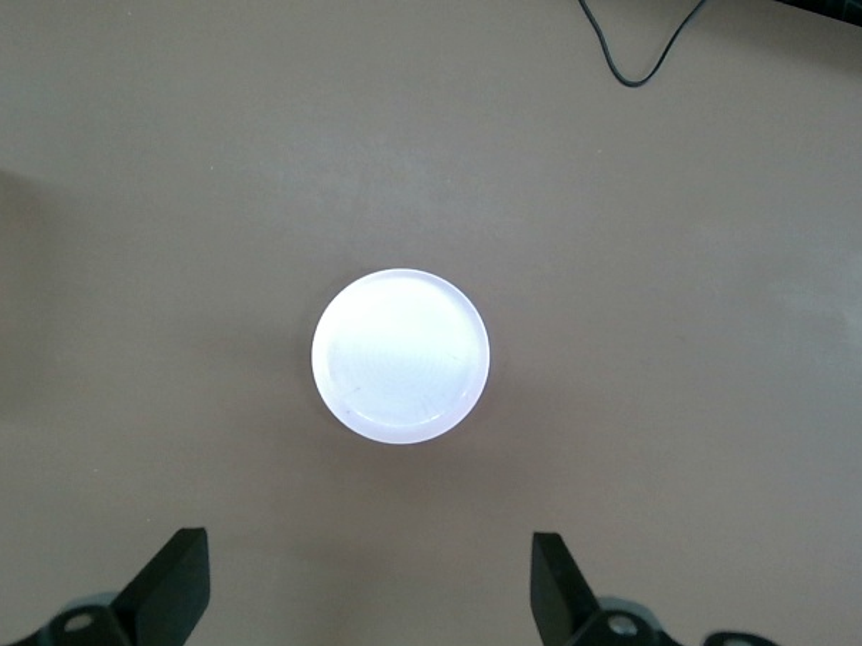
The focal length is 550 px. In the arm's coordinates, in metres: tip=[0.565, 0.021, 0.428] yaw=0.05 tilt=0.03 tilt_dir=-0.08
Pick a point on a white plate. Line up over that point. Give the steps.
White plate: at (400, 358)
Going straight down, the gripper lands at: (384, 352)
Gap right in the image ≈ 0.017 m
Gap up in the image ≈ -0.007 m
Image right, in the arm's axes = (cos(yaw), sin(yaw)) = (cos(0.05), sin(0.05)) = (0.999, 0.050)
Image up, in the arm's axes = (-sin(yaw), cos(yaw)) = (-0.050, 0.999)
Move = gap right * image right + gap up * image up = 0.017 * (0.999, 0.050) + (-0.007) * (-0.050, 0.999) = (0.017, -0.006) m
Goal = tip + move = (0.565, 0.021) + (0.017, -0.006) = (0.582, 0.015) m
Length of the move = sqrt(0.017^2 + (-0.006)^2) = 0.018 m
Lined up to begin with (within 0.02 m)? 0.018 < 0.02, so yes
